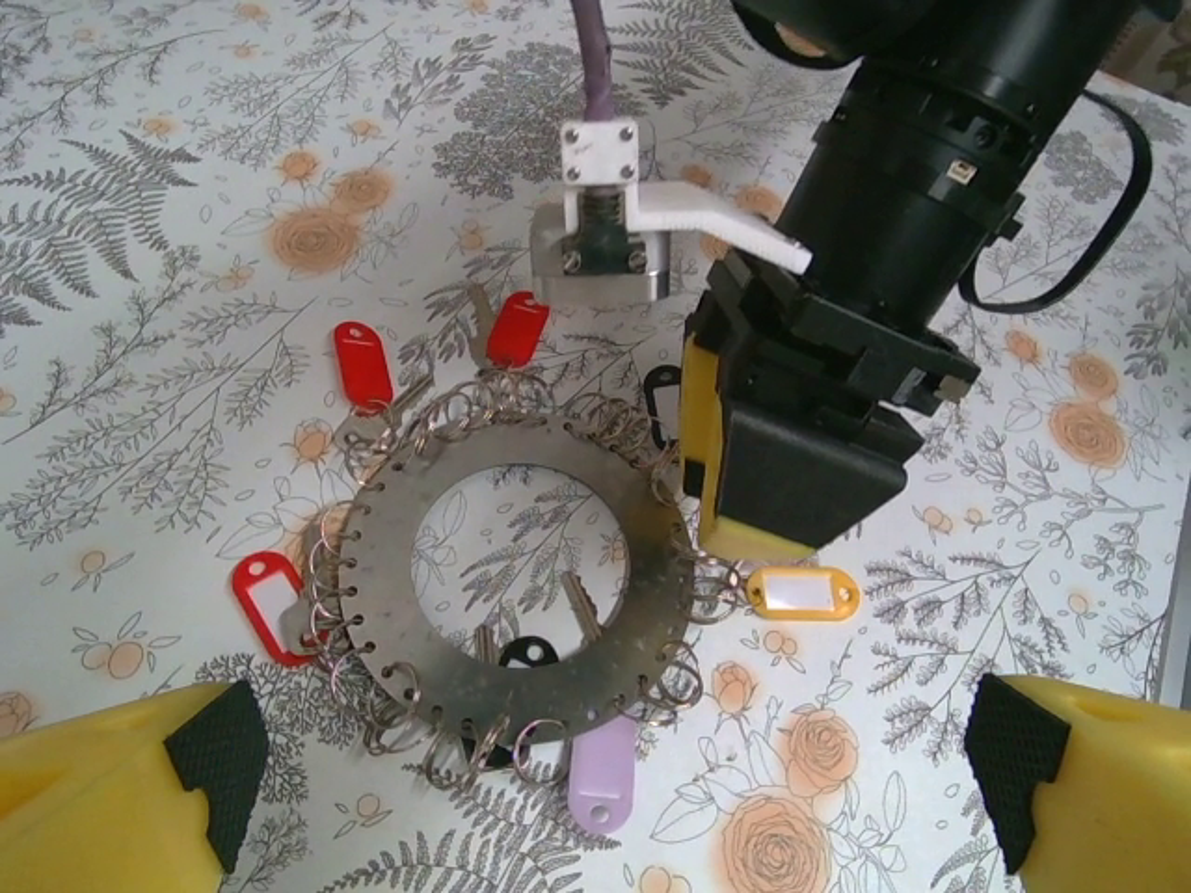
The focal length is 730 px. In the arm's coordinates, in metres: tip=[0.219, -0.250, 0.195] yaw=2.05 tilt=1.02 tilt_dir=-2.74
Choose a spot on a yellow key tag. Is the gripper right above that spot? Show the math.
Yellow key tag: at (784, 594)
Going straight down, the gripper lands at: (555, 832)
Offset right in the picture ≈ 0.091 m
Offset up in the picture ≈ 0.087 m
Picture right, in the arm's axes = (cos(yaw), sin(yaw)) = (cos(2.05), sin(2.05)) = (-0.461, 0.887)
Picture up, in the arm's axes = (-sin(yaw), cos(yaw)) = (-0.887, -0.461)
Move = offset right · picture right + offset up · picture up = 0.091 · (-0.461, 0.887) + 0.087 · (-0.887, -0.461) = (-0.119, 0.041) m
Target = tip + move = (0.219, -0.250) + (-0.119, 0.041) = (0.100, -0.209) m
Length of the move = √((-0.119)² + 0.041²) = 0.126 m
Lined up (within 0.02 m)? 0.126 ≥ 0.02, so no
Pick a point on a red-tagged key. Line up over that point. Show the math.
Red-tagged key: at (523, 317)
Going straight down, the gripper lands at: (555, 832)
Offset right in the picture ≈ -0.020 m
Offset up in the picture ≈ 0.215 m
Picture right, in the arm's axes = (cos(yaw), sin(yaw)) = (cos(2.05), sin(2.05)) = (-0.461, 0.887)
Picture up, in the arm's axes = (-sin(yaw), cos(yaw)) = (-0.887, -0.461)
Move = offset right · picture right + offset up · picture up = -0.020 · (-0.461, 0.887) + 0.215 · (-0.887, -0.461) = (-0.181, -0.117) m
Target = tip + move = (0.219, -0.250) + (-0.181, -0.117) = (0.038, -0.367) m
Length of the move = √((-0.181)² + (-0.117)²) = 0.216 m
Lined up before moving (within 0.02 m)? 0.216 ≥ 0.02, so no
